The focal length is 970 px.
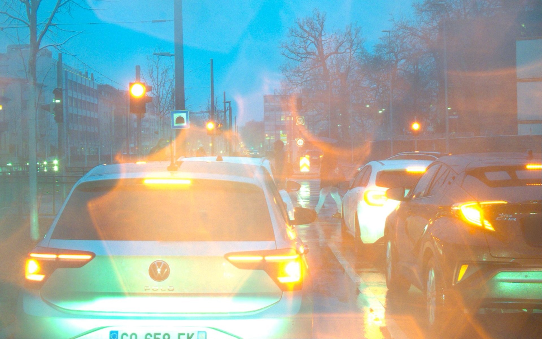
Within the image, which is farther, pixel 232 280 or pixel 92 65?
pixel 92 65

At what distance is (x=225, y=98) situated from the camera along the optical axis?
105 ft

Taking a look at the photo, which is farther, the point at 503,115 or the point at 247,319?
the point at 503,115

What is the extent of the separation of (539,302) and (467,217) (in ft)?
2.68

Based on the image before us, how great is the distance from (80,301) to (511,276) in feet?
11.5

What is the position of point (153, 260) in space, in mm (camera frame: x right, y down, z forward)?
(-615, 498, 5146)

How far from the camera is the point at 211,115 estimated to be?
31888 mm

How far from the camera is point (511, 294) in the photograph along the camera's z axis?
724 cm

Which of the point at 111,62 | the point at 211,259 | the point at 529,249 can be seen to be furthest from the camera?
the point at 111,62

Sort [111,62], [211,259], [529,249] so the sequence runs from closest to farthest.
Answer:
[211,259] < [529,249] < [111,62]

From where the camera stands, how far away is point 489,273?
734cm

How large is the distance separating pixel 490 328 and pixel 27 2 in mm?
9623

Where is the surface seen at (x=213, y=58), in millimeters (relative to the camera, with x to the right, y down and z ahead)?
(-1838, -3493, 31717)

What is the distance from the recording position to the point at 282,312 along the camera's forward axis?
206 inches

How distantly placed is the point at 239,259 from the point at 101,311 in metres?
0.78

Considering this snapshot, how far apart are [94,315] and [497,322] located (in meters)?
3.46

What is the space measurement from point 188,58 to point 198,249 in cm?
2697

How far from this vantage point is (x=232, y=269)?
203 inches

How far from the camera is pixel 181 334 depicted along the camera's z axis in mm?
5079

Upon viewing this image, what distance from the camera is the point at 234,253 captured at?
5.17m

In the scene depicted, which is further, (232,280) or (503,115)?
(503,115)

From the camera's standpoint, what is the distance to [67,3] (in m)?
14.4

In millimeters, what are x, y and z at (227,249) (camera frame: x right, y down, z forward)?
(-226, 445, 5170)
